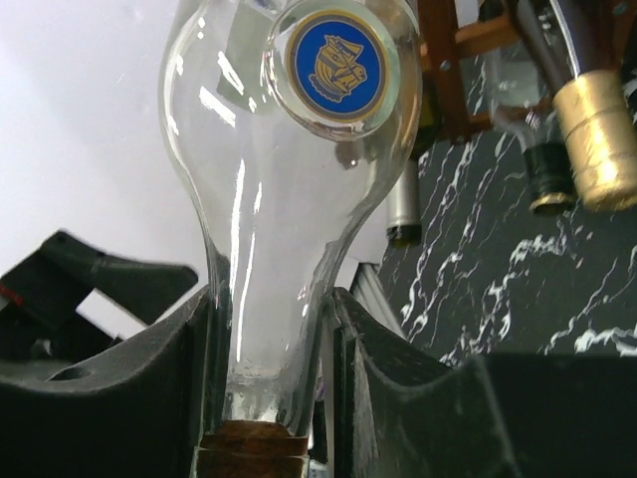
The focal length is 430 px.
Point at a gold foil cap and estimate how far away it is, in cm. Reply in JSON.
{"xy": [612, 171], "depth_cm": 19.7}
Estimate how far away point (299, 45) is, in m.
0.110
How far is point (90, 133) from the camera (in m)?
0.584
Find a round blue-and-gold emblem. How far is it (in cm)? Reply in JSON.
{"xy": [336, 69], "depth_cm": 11.2}
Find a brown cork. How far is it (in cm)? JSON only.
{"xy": [252, 450], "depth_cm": 11.0}
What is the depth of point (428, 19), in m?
0.277
